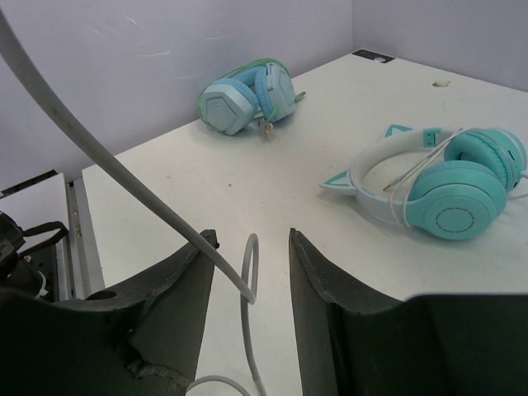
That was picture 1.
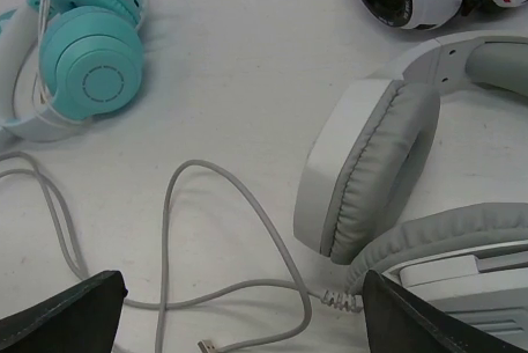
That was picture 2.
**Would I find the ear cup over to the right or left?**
right

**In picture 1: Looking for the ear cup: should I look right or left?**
right

